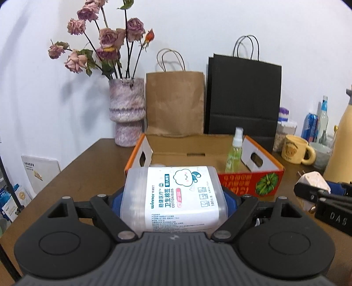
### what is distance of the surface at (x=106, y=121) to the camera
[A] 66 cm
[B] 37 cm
A

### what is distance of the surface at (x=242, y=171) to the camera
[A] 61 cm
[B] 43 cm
B

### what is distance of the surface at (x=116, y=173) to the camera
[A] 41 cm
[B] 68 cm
A

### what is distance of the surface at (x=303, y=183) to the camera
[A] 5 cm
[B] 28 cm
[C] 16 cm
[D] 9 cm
C

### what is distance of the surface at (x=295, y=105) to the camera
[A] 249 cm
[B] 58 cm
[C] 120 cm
B

